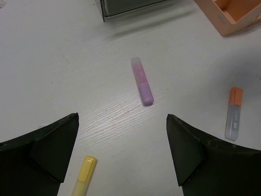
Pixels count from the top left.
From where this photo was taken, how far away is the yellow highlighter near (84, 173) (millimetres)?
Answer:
295 mm
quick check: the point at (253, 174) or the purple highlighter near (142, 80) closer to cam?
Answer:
the point at (253, 174)
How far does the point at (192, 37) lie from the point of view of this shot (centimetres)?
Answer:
41.6 cm
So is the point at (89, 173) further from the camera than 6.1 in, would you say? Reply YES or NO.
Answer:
YES
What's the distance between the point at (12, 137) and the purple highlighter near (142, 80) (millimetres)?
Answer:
300 mm
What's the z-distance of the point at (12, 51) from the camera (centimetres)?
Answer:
39.8 cm
